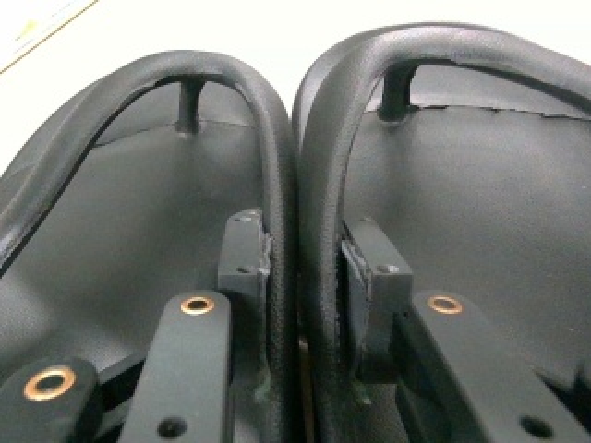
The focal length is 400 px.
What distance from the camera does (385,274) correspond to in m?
0.076

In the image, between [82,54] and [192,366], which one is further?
[82,54]

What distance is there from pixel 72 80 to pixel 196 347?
0.266 m

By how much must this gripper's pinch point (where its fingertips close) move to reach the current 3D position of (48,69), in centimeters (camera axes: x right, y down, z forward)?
(-17.6, -11.5, 15.9)

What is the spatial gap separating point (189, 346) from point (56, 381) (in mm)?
20

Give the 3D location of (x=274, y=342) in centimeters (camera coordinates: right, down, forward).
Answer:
(-0.5, 2.5, 8.3)

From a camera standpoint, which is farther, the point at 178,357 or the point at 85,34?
the point at 85,34

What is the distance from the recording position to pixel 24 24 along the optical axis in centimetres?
32.2

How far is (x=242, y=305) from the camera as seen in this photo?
76 millimetres

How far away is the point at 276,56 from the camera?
24.8 cm

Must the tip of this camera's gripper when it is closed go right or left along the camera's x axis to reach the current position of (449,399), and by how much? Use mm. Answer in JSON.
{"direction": "right", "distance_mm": 21}

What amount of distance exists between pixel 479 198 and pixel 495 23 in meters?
0.130

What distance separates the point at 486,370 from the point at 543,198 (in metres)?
0.147

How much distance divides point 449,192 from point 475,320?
0.402 feet

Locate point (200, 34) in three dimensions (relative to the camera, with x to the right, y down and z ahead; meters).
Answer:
(-0.067, -0.131, 0.275)

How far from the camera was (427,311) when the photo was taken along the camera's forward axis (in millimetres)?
72

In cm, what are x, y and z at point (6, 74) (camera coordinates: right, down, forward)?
(-21.2, -10.8, 27.7)

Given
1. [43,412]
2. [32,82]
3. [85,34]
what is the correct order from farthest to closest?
1. [85,34]
2. [32,82]
3. [43,412]

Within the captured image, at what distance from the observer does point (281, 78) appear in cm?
23.4

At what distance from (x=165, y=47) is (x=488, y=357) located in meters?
0.279

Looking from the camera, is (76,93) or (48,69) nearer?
(76,93)

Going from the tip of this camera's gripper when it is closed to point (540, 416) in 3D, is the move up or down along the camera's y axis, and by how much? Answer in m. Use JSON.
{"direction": "down", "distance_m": 0.017}

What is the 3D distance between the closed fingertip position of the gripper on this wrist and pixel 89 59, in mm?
248

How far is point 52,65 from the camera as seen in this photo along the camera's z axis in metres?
0.275

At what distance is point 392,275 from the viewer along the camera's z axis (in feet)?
0.251

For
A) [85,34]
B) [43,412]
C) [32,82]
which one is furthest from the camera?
[85,34]

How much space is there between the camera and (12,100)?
0.840ft
